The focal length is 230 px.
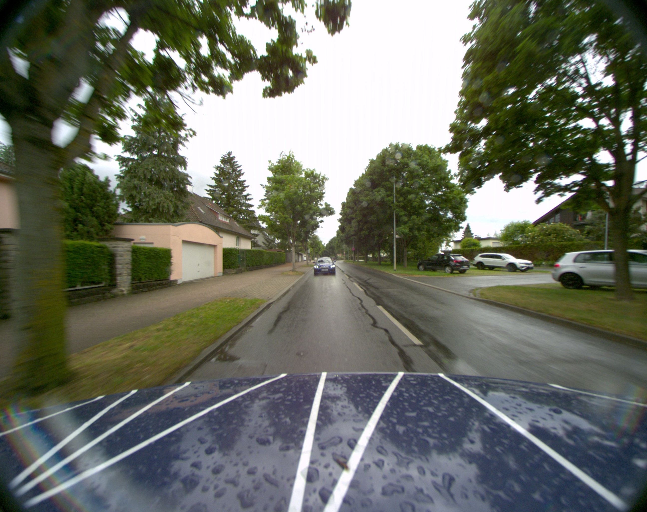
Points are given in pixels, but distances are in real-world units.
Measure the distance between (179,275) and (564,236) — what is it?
40.0m

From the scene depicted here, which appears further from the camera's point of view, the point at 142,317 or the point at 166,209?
the point at 166,209

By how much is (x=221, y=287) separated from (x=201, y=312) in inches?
197

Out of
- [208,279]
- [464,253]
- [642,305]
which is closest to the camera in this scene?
[642,305]

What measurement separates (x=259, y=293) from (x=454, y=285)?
9269 millimetres

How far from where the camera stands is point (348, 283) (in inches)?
507

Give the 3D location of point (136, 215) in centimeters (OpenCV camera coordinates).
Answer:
(-1414, -325, 1707)

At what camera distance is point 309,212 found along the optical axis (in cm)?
1888

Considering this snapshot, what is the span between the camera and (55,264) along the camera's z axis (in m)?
6.29

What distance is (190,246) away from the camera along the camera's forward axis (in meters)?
13.7

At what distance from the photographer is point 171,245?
449 inches

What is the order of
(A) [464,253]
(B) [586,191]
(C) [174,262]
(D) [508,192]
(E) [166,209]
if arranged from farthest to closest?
(A) [464,253], (E) [166,209], (C) [174,262], (D) [508,192], (B) [586,191]

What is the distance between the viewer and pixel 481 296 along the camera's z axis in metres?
7.93

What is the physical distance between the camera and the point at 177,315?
626 cm

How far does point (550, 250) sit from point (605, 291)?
26.2 meters

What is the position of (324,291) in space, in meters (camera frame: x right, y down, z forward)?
(-0.02, 1.49, 10.47)

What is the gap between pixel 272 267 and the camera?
1145 inches

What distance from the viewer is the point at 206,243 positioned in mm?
15180

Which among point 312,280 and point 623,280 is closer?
point 623,280

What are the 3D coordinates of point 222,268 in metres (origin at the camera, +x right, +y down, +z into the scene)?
(-8.14, 0.76, 18.13)

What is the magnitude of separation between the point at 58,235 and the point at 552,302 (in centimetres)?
1782

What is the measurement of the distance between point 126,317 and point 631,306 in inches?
514

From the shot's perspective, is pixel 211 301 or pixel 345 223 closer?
pixel 211 301
